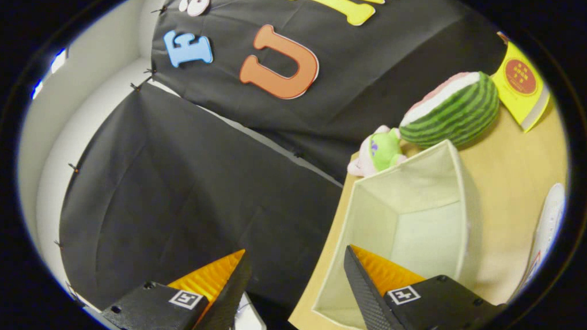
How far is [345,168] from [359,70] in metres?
0.57

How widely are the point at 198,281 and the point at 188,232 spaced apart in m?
0.80

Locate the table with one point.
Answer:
[520, 155]

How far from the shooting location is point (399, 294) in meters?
0.06

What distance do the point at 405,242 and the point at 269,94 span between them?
2.550 ft

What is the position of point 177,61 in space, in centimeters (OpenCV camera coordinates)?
(-65.5, -69.1, 72.0)

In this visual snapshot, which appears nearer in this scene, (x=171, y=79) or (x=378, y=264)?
(x=378, y=264)

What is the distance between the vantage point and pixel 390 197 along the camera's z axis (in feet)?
1.07

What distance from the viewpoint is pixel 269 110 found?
82.7cm

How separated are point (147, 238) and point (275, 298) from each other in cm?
71.6

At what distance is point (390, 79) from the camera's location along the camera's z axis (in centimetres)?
49.3

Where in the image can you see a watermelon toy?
(454, 110)

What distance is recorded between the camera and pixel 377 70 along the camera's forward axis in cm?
49.0

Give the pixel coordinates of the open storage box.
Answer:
(465,196)

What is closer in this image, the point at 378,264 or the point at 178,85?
the point at 378,264

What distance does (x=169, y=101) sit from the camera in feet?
2.91

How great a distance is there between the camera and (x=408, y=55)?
0.39m

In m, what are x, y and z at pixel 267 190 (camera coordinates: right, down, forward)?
(-0.126, 0.140, 0.887)

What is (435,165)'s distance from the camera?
0.22 m

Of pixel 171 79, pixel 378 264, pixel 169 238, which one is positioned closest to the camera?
pixel 378 264
